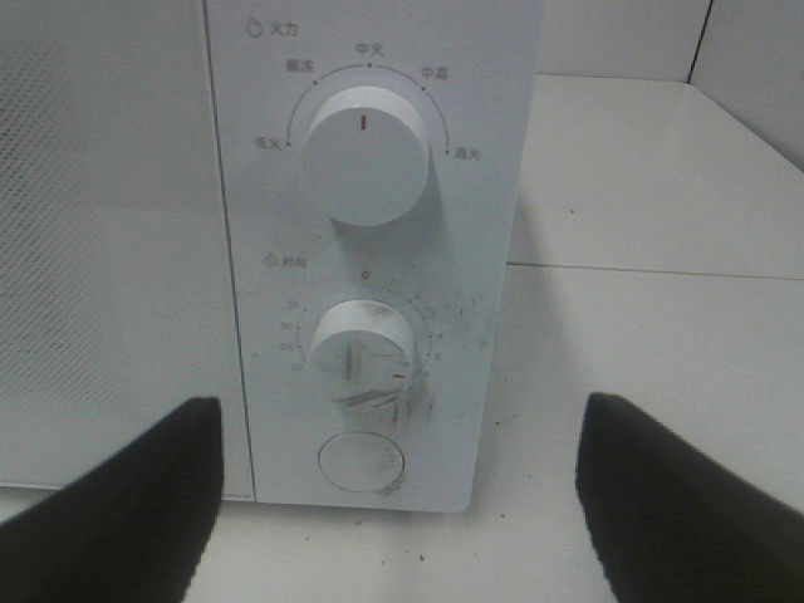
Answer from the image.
Operator: Should the round button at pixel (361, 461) go down or up in the frame in order to reach the microwave at pixel (258, 194)?
Robot: up
Operator: For grasp planning: is the width of the round button more than 1 centimeter?
Robot: yes
Operator: which way would the microwave at pixel (258, 194) have to go, left or right, to be in the middle of the frame horizontally?
Robot: right
